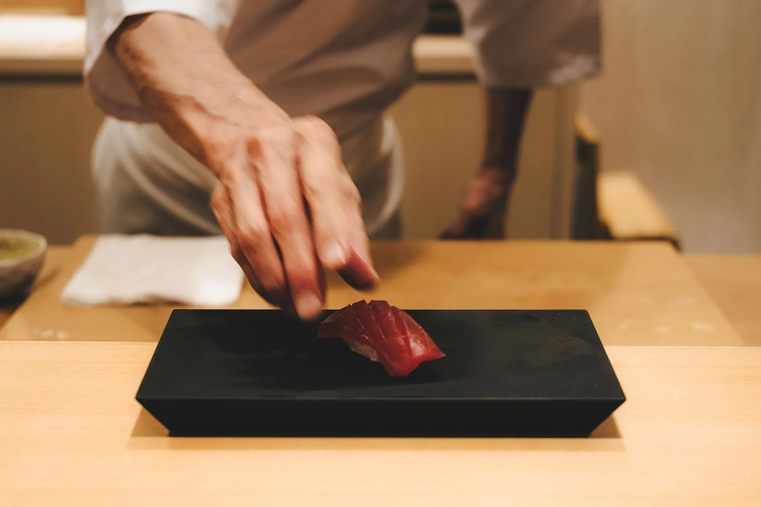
Query: Is the white napkin nearer the camera than the nigiri sushi, or is it the reverse? Answer in a sentence.
Result: The closer one is the nigiri sushi.
Query: Give the true size of the black rectangular plate along its longest axis. In meters, please. Answer in a sentence.
Result: That's around 0.242 metres.
Query: Would you mind estimating how wide the nigiri sushi is (meters)? Tell me briefly.
Result: 0.030 metres
Query: How far are the white napkin near [157, 273] and the nigiri sushi near [381, 335] from each other (meters)? Answer in a sentence.
Result: I get 0.285 metres.
